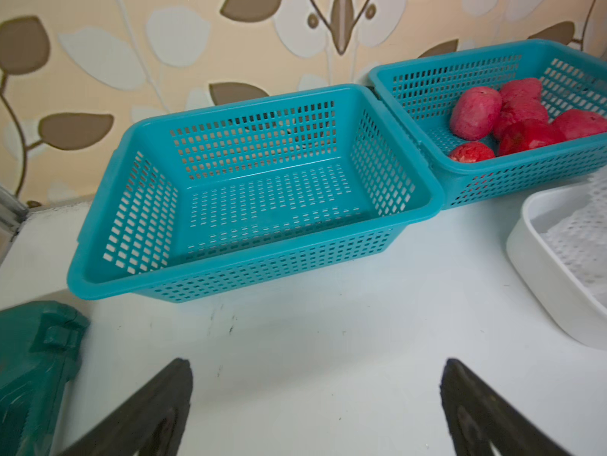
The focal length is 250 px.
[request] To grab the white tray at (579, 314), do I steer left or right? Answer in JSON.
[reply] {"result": "right"}
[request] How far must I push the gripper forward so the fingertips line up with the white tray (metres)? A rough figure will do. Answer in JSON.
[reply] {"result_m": 0.11}
